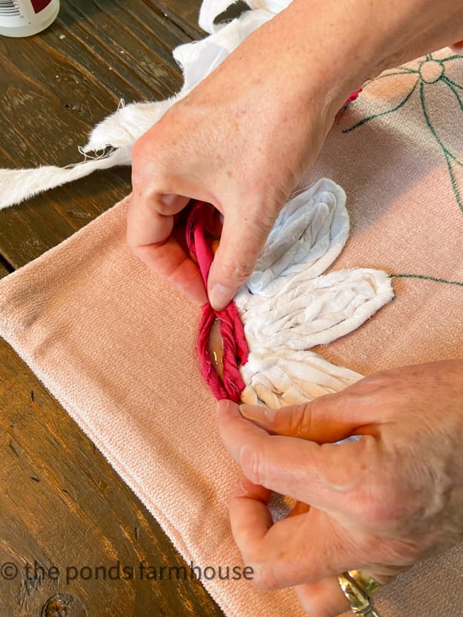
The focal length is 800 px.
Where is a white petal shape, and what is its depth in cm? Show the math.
Position in the image: (312, 308)
Opposite edges: (245, 329), (390, 286)
Size in the image = √((390 − 245)² + (329 − 286)²) = 151 px
Actual size ≈ 6.8 cm
Distance from the camera = focal length × actual size ÷ size in the image = 800 × 6.8 ÷ 151 = 36.0 cm
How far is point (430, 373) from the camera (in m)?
0.309
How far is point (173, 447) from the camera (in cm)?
33.9
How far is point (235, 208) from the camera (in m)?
0.321
